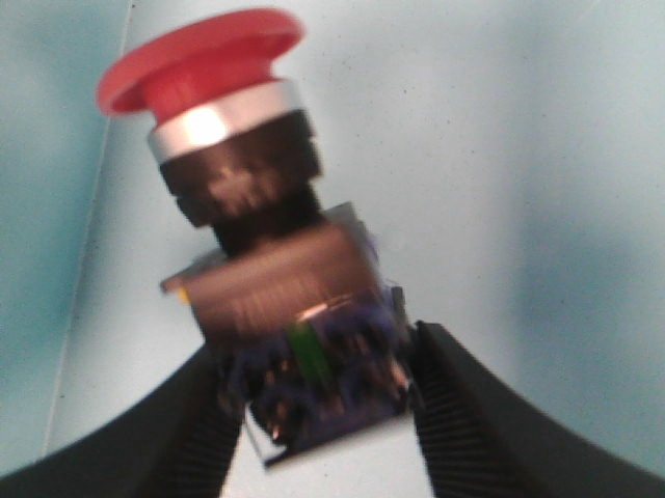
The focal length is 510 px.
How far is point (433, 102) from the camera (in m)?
0.213
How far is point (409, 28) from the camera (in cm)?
21.6
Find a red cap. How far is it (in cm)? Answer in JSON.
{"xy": [222, 54], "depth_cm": 9.1}
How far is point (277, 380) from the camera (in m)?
0.091
